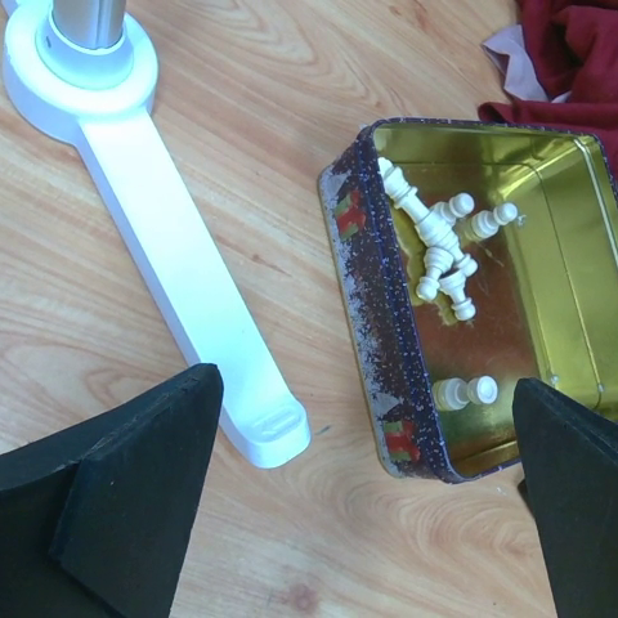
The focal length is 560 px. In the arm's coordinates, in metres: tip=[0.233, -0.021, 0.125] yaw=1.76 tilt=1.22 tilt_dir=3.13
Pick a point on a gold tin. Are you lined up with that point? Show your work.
Gold tin: at (560, 327)
Spot straight below the gripper: (255, 418)
Error right in the image: about 0.198 m
Error up in the image: about 0.072 m
Image right, in the arm's axes = (cos(yaw), sin(yaw)) = (cos(1.76), sin(1.76)) = (-0.188, 0.982)
Image up, in the arm's axes = (-sin(yaw), cos(yaw)) = (-0.982, -0.188)
Move = error right * image right + error up * image up = 0.198 * (-0.188, 0.982) + 0.072 * (-0.982, -0.188) = (-0.108, 0.181) m
Target = tip + move = (0.233, -0.021) + (-0.108, 0.181) = (0.125, 0.160) m
Length of the move = sqrt((-0.108)^2 + 0.181^2) = 0.211 m
Lined up (within 0.02 m)? 0.211 >= 0.02, so no
